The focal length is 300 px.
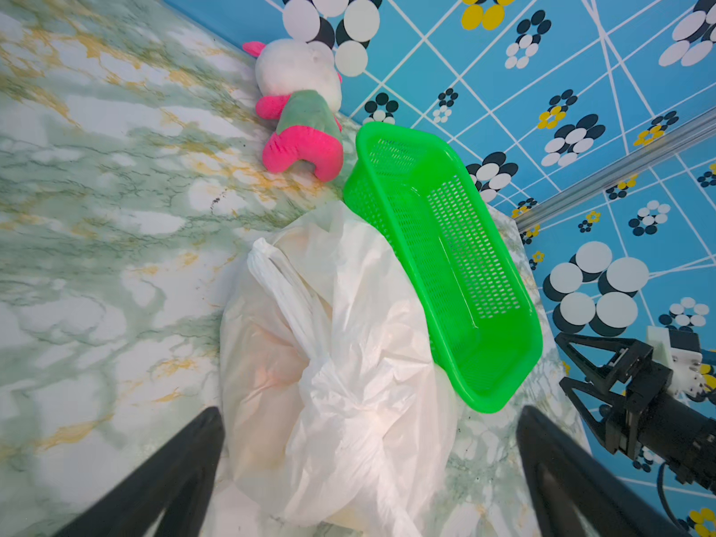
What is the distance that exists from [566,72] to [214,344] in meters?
0.684

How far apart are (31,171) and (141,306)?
5.15 inches

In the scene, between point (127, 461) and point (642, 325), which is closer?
point (127, 461)

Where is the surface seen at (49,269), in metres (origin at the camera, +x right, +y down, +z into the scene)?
(-0.230, 0.000, 0.235)

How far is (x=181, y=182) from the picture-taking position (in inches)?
12.39

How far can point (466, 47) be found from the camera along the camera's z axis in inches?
18.61

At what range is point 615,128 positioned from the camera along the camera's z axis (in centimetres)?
61.5

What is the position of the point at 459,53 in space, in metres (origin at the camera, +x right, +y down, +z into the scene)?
(0.172, -0.339, 0.482)

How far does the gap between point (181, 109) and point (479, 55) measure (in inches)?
18.24

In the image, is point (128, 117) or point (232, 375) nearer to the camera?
point (232, 375)

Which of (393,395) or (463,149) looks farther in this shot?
(463,149)

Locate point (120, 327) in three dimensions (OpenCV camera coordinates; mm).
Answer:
(-187, 43, 248)

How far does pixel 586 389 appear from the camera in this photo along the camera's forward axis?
0.397 meters

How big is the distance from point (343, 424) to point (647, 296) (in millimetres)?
774

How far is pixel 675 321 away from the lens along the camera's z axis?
1.956 feet

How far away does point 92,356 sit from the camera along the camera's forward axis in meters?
0.233

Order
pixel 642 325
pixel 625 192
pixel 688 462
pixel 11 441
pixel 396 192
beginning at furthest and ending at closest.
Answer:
pixel 625 192, pixel 642 325, pixel 396 192, pixel 688 462, pixel 11 441

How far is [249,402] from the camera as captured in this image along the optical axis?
0.244 meters

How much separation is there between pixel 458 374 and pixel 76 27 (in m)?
0.519

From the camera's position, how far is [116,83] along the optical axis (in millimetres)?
309

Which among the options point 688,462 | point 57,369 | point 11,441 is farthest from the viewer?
point 688,462

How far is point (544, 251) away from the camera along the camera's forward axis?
82.9cm

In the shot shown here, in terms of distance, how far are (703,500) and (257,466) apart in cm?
79.4
